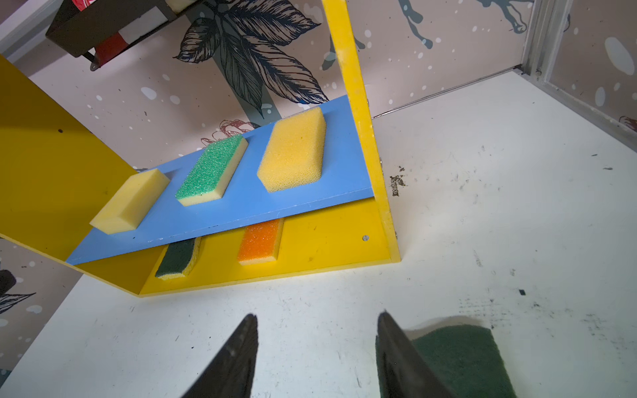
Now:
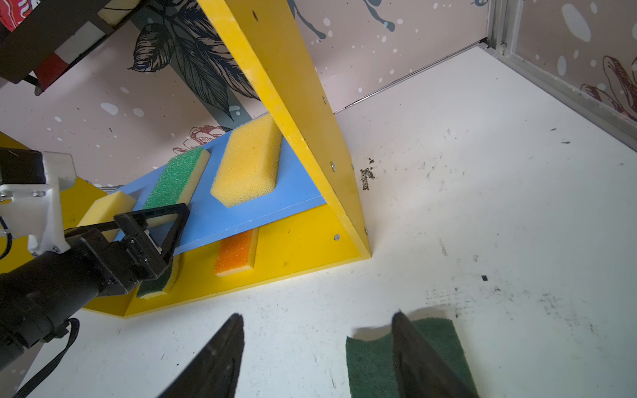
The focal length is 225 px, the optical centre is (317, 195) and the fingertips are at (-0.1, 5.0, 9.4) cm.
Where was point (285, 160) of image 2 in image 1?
[330, 152]
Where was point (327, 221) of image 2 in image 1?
[357, 221]
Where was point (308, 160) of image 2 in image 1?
[370, 148]
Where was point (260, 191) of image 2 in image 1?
[306, 179]
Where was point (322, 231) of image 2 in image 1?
[351, 231]
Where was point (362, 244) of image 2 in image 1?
[395, 246]
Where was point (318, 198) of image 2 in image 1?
[367, 189]
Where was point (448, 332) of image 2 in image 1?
[486, 341]
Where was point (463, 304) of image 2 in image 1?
[499, 316]
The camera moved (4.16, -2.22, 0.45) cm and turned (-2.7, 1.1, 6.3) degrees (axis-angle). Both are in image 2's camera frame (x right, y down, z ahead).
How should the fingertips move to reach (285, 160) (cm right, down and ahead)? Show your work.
In image 1: (330, 152)
Lens distortion: small
Corrected for the turn = (330, 152) rotated by (2.7, -1.1, -6.3) degrees = (320, 140)
Parallax in x = 320 - 285 = 35 px
Pixels from centre = 320 - 317 = 3 px
Depth = (focal length · move right - pixels from centre · move ahead) / parallax = (225 · 4.16 - 3 · 0.45) / 35 = (936 - 1.35) / 35 = 934.65 / 35 = 26.7 cm
Right of the camera ≈ -3.8 cm
Down from the camera ≈ -3.9 cm
Offset = (right, down, depth) - fingertips = (-3.8, -3.9, 26.7) - (-0.1, 5.0, 9.4) = (-3.7, -8.9, 17.3) cm
Between the fingers? no
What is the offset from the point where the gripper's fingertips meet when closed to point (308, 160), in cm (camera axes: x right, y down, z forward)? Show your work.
In image 1: (370, 148)
Lens distortion: small
Corrected for the turn = (370, 148) rotated by (2.7, -1.1, -6.3) degrees = (360, 132)
Parallax in x = 360 - 308 = 52 px
Pixels from centre = 360 - 317 = 43 px
Depth = (focal length · move right - pixels from centre · move ahead) / parallax = (225 · 4.16 - 43 · 0.45) / 52 = (936 - 19.35) / 52 = 916.65 / 52 = 17.6 cm
Right of the camera ≈ -0.7 cm
Down from the camera ≈ -2.5 cm
Offset = (right, down, depth) - fingertips = (-0.7, -2.5, 17.6) - (-0.1, 5.0, 9.4) = (-0.6, -7.5, 8.2) cm
Between the fingers? no
